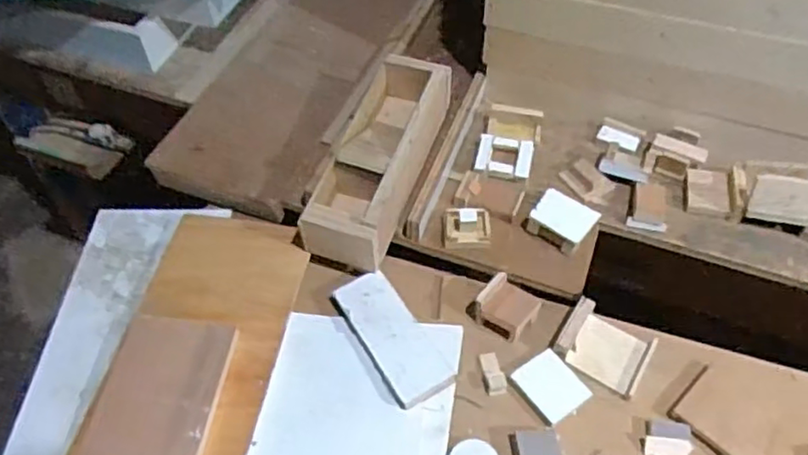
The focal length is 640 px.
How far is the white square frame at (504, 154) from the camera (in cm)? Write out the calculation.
Opposite edges: (476, 151), (532, 163)
Real span ≈ 8.4 cm
Span in pixels = sqrt((532 - 476)^2 + (163 - 151)^2) = 57 px
Depth = focal length * real span / span in pixels = 640 * 8.4 / 57 = 94.3 cm
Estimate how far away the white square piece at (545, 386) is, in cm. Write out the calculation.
Opposite edges: (528, 360), (574, 411)
Real span ≈ 8.2 cm
Span in pixels = sqrt((574 - 528)^2 + (411 - 360)^2) = 69 px
Depth = focal length * real span / span in pixels = 640 * 8.2 / 69 = 76.1 cm
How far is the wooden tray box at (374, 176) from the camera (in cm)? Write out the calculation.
Opposite edges: (424, 60), (331, 260)
Real span ≈ 30.8 cm
Span in pixels = sqrt((424 - 331)^2 + (260 - 60)^2) = 221 px
Depth = focal length * real span / span in pixels = 640 * 30.8 / 221 = 89.2 cm
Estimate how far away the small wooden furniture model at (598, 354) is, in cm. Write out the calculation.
Opposite edges: (563, 322), (644, 370)
Real span ≈ 11.5 cm
Span in pixels = sqrt((644 - 563)^2 + (370 - 322)^2) = 94 px
Depth = focal length * real span / span in pixels = 640 * 11.5 / 94 = 78.3 cm
